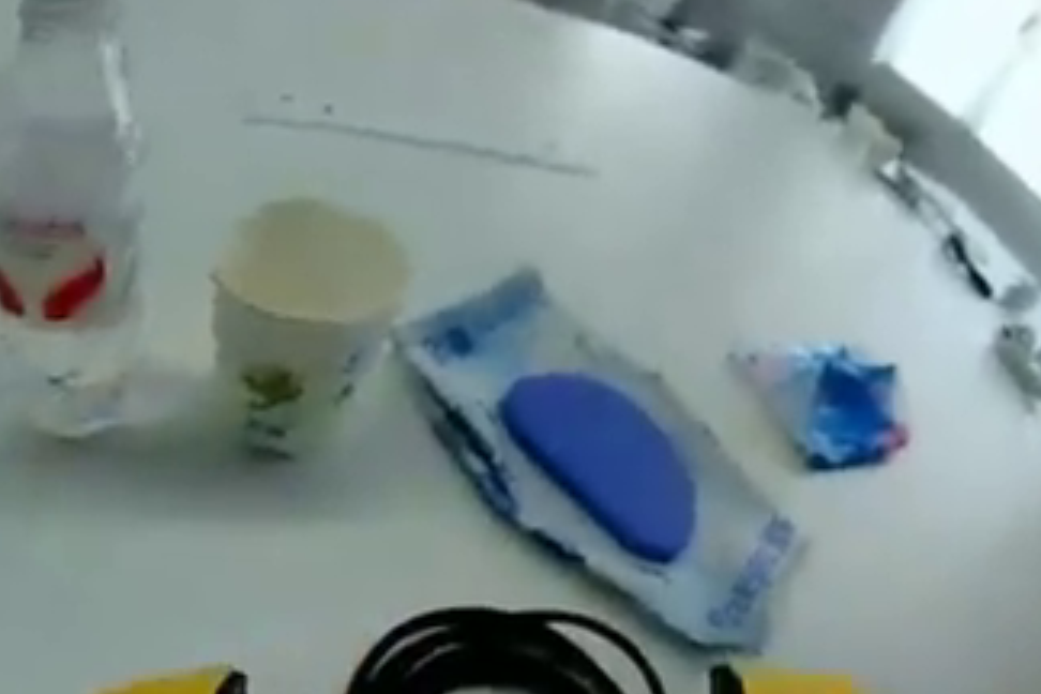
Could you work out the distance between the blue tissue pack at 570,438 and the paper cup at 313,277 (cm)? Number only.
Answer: 14.0
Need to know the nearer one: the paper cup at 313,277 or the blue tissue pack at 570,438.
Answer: paper cup
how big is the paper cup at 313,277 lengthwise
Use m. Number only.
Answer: 0.095
